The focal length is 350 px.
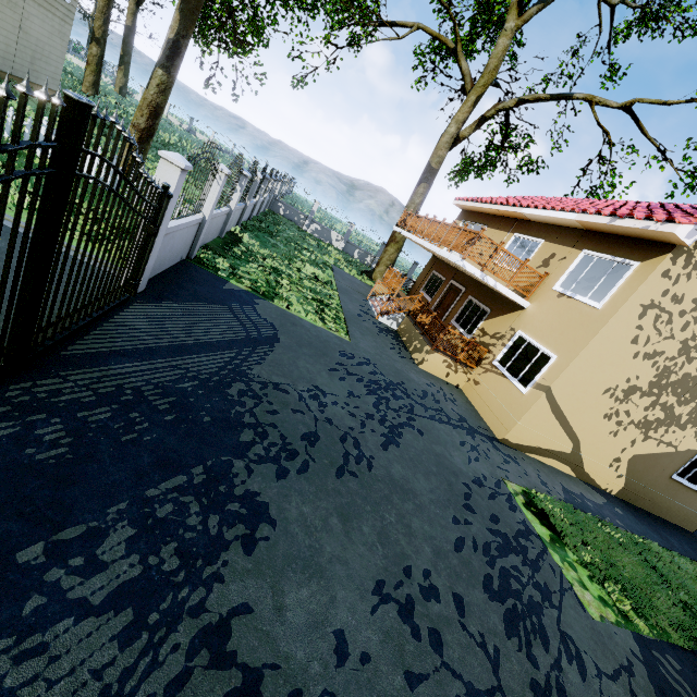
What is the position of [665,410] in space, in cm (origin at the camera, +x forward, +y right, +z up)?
(1043, 950, -184)

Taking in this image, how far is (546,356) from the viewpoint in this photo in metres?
10.2

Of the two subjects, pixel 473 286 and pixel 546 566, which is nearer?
pixel 546 566

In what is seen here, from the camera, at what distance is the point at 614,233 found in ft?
32.4

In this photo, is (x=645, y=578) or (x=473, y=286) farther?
(x=473, y=286)

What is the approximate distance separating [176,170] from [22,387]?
400cm

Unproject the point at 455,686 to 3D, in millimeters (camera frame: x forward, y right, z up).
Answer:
(3482, 1072, -3379)

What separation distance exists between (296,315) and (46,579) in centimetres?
825

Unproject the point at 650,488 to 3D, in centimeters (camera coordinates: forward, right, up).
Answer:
(1190, 1032, -478)

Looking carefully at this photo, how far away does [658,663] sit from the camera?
5480mm

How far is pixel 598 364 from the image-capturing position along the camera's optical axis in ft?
31.1

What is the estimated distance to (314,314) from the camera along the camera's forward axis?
11.0 meters

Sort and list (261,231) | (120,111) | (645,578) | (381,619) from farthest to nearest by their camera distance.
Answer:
(120,111) > (261,231) > (645,578) > (381,619)

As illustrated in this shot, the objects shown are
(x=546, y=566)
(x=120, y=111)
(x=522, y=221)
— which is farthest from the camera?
(x=120, y=111)

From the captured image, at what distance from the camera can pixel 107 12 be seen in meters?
22.3

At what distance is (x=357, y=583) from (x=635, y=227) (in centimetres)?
1025

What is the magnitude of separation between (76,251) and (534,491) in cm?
1001

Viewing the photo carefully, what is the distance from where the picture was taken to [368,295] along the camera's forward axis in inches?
701

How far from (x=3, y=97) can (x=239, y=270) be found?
8627 mm

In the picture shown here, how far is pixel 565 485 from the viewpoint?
33.4 feet

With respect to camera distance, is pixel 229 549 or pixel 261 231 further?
pixel 261 231

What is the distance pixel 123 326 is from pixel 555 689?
24.7ft

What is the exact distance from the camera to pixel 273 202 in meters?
26.9
